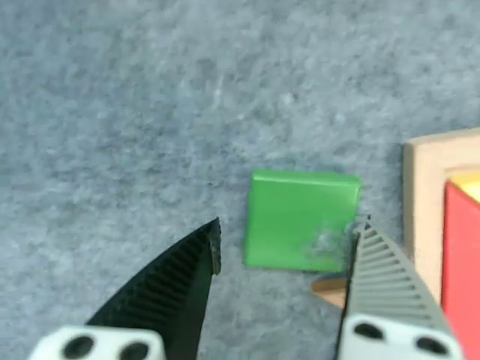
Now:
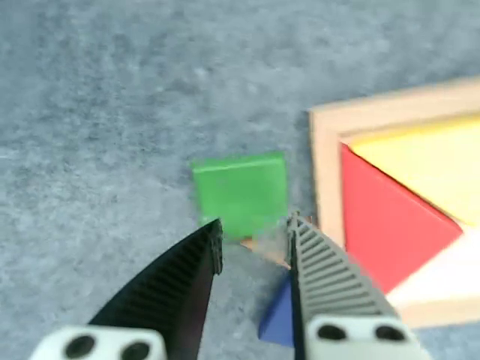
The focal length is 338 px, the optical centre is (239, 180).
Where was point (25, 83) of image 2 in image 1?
[87, 108]
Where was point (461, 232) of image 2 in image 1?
out of view
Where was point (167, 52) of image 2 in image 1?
[251, 78]
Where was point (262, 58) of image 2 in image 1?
[355, 85]
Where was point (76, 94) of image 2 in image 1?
[142, 122]
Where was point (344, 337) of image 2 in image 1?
on the gripper
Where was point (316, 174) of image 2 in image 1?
[410, 215]
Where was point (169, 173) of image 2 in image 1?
[235, 211]
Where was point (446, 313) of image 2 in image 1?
out of view
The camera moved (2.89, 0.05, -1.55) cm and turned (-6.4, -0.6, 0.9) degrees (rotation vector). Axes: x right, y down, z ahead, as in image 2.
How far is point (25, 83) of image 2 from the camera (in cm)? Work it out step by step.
In image 1: (87, 108)
Lens distortion: small
Without the rotation = (87, 108) rotated by (6.4, 0.6, -0.9) degrees = (85, 70)
Shift in x = 85 - 25 = 60 px
Pixels from centre = 85 - 239 = -154 px
Depth = (focal length × move right - pixels from centre × move ahead) / shift = (338 × 2.89 - (-154) × (-1.55)) / 60 = (976.82 - 238.7) / 60 = 738.12 / 60 = 12.3 cm
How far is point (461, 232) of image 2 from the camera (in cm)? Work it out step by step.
In image 1: out of view, so can't triangulate
Depth ≈ 13.9 cm
